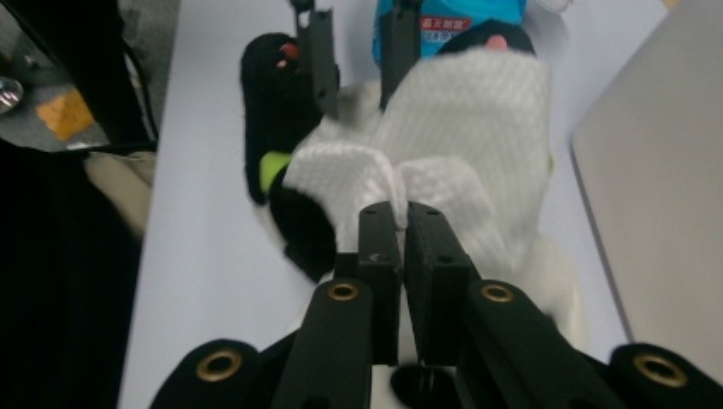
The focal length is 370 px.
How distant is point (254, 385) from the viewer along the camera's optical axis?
5.1cm

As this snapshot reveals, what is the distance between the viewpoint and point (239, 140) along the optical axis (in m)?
0.291

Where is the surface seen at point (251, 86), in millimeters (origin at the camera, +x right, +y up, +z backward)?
(-53, 59, -181)

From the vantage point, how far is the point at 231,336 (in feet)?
0.748

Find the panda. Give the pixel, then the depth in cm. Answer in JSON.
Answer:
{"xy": [273, 103], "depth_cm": 17.8}

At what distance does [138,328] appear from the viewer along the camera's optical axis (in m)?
0.228

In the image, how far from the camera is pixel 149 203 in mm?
362

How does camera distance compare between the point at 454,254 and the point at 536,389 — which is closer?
the point at 536,389

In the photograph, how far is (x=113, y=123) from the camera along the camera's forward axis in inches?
20.03

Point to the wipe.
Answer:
(461, 128)

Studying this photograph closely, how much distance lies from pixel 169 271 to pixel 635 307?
0.986 ft

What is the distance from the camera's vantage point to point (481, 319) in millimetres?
62

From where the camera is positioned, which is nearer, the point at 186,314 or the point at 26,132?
the point at 186,314

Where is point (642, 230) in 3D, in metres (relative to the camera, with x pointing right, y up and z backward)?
(0.172, -0.016, -0.225)

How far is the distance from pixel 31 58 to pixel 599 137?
63.24 inches

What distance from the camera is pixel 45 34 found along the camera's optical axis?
1.269 ft

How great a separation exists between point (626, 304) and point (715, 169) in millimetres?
101

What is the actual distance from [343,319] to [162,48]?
148.3 centimetres

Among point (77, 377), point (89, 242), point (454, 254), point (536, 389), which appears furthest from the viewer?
point (89, 242)
